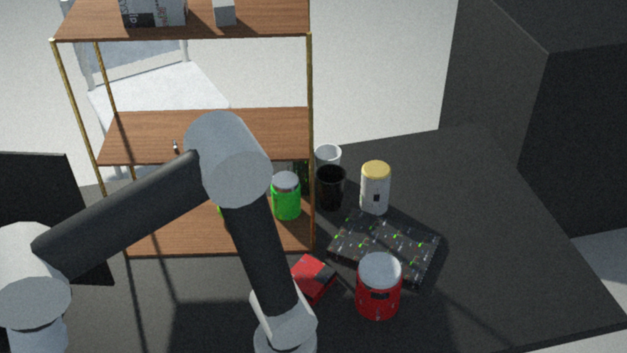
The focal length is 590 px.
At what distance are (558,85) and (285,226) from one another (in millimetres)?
946

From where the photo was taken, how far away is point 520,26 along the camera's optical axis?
1.749 meters

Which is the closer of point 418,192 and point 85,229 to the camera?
point 85,229

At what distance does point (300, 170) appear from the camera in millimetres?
1378

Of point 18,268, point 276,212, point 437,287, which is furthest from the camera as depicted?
point 276,212

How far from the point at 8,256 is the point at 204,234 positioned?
2.110 ft

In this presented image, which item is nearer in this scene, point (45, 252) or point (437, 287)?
point (45, 252)

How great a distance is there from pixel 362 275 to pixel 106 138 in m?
0.570

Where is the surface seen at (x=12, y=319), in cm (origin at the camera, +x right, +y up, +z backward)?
(-35.6, -16.9, -69.3)

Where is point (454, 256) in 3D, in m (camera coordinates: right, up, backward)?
(0.306, -0.174, -1.273)

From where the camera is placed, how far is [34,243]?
70.7cm

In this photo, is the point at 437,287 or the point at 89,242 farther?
the point at 437,287

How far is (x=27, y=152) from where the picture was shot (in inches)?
34.32

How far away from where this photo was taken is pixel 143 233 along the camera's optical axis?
28.76 inches

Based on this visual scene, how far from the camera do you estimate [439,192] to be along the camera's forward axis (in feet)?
4.674

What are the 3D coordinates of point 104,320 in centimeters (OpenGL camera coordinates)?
(-41.5, -28.5, -116.2)

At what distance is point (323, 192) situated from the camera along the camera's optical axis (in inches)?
52.55

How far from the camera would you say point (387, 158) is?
152.2 centimetres

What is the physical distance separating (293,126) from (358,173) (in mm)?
346

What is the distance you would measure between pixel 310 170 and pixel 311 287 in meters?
0.243

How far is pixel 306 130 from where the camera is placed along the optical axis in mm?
1175

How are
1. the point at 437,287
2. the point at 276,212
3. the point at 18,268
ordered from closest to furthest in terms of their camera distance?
the point at 18,268 → the point at 437,287 → the point at 276,212

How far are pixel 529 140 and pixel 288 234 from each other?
0.927 meters
